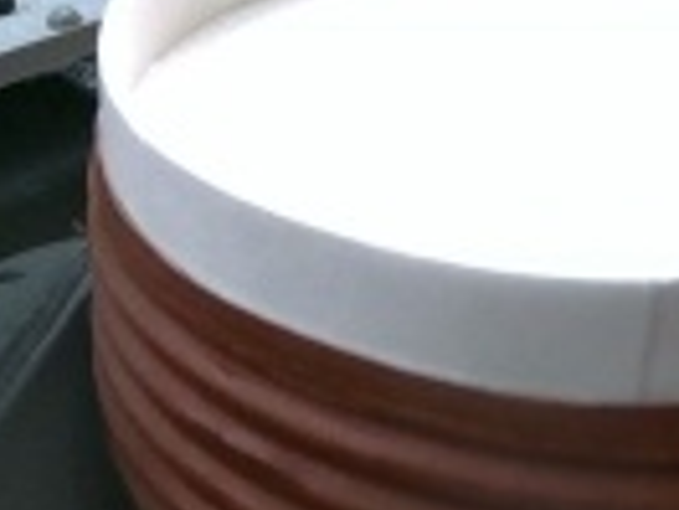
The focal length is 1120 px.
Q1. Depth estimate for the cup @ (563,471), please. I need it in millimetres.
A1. about 60 millimeters

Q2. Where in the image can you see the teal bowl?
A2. I can't tell, because I don't see any teal bowl.

